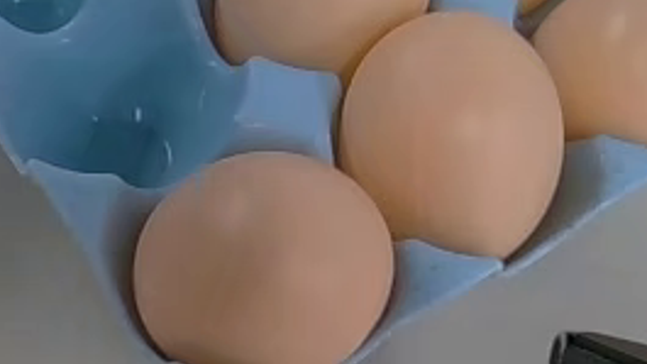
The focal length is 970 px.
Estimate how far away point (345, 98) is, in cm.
17.4
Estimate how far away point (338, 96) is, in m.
0.174
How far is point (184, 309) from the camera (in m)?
0.148
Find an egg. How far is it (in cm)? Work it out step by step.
Position in the image: (262, 277)
Edge pixels: (138, 251), (392, 283)
Size in pixels = √((392 - 138)² + (283 - 251)²) = 256 px
Physical size ≈ 4.0 cm
Depth = focal length × physical size / size in pixels = 970 × 4.0 / 256 = 15.2 cm
